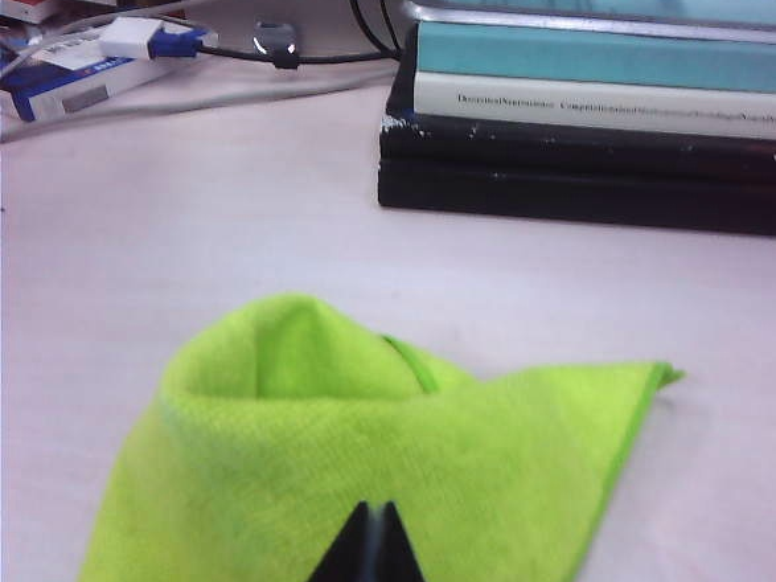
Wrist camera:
Question: How far laterally do the gripper fingers have to travel to be aligned with the rag @ x=357, y=462?
Answer: left 0.010 m

